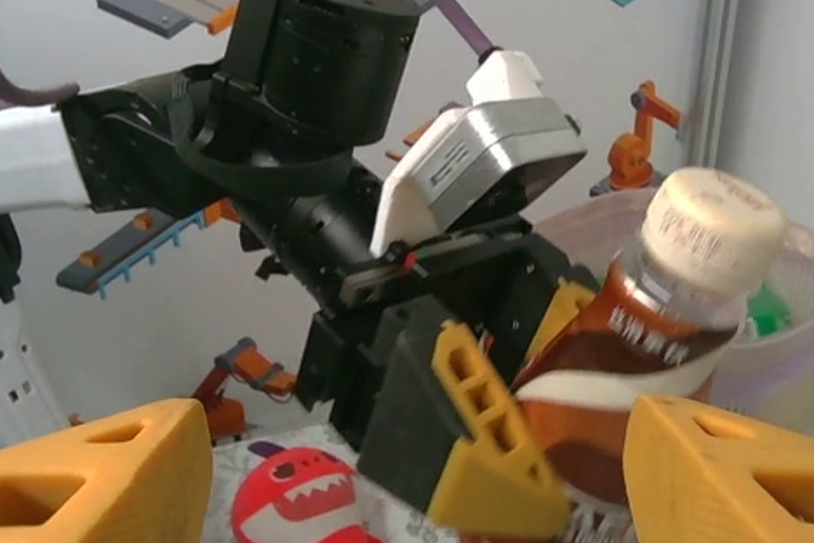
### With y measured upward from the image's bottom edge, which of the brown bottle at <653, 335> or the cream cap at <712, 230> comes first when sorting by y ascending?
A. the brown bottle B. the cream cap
A

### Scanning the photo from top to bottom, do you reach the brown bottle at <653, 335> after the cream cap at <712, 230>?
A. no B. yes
B

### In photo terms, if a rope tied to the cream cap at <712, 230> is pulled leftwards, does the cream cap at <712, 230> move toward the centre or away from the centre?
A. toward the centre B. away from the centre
A

